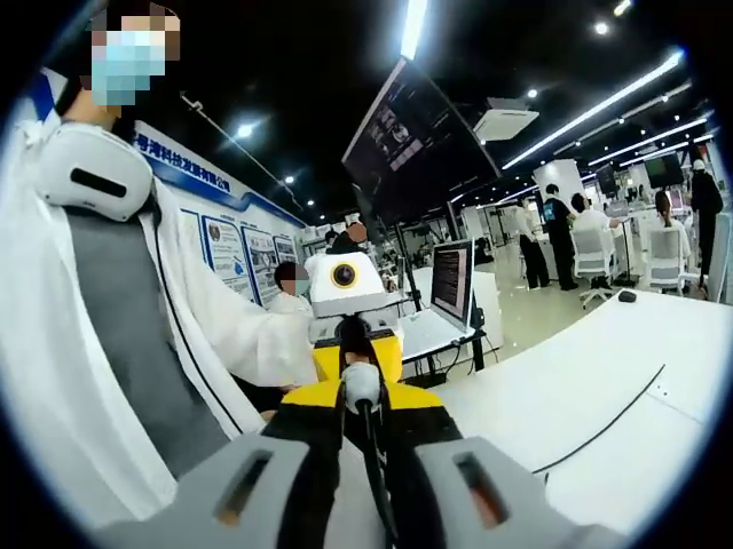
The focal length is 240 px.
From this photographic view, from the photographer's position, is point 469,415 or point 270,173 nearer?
point 469,415

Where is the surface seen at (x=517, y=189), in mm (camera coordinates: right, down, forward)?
(3736, -2144, 4904)

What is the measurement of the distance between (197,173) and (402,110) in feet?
6.988

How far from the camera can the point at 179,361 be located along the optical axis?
0.197 m

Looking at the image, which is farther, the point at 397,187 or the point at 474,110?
the point at 474,110

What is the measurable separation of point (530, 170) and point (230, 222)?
6.685 metres

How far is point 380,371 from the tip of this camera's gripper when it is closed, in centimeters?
1.4

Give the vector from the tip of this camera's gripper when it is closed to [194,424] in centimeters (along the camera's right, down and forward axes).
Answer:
(-18.9, 9.9, 4.4)

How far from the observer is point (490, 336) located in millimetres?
1989

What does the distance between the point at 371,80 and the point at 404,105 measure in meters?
2.017

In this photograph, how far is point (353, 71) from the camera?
1.649 meters

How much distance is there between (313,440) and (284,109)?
9.036ft

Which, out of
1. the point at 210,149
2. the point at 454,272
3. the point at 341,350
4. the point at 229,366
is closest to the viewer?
the point at 341,350

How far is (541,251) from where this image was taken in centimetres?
321.5

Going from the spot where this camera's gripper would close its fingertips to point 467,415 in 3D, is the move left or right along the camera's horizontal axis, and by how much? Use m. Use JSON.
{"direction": "right", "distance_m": 0.229}

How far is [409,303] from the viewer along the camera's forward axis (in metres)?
1.554

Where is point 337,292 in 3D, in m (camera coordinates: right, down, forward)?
(-0.030, 0.017, 0.243)

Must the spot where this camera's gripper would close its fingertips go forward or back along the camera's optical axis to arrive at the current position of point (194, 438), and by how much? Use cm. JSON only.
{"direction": "forward", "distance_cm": 3.2}

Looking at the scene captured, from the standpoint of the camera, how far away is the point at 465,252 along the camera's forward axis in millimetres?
614

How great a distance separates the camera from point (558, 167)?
396.6 centimetres

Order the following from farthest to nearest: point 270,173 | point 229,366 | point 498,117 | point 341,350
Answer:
point 270,173
point 498,117
point 229,366
point 341,350

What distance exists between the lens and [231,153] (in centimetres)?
225.4

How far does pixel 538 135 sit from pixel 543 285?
2.790 meters

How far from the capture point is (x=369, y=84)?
1866 mm

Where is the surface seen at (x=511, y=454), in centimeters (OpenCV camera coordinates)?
(26.4, 33.0, 28.9)

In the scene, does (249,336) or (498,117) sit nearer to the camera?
(249,336)

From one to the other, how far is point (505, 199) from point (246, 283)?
5585 millimetres
